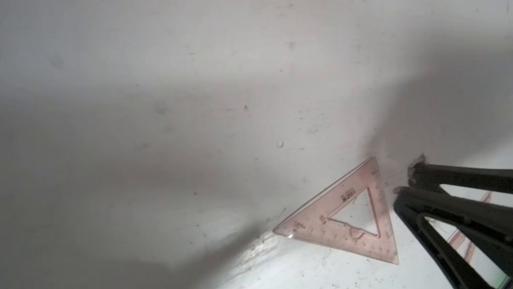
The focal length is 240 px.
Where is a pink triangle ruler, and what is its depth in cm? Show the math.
Pixel: (340, 238)
Edge pixels: (335, 248), (355, 167)
Size in pixels = sqrt((355 - 335)**2 + (248 - 167)**2) = 83 px
True size ~ 5.0 cm
Distance = focal length * true size / size in pixels = 240 * 5.0 / 83 = 14.5 cm
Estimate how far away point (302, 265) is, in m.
0.139
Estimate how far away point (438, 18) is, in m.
0.196
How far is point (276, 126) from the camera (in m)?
0.121
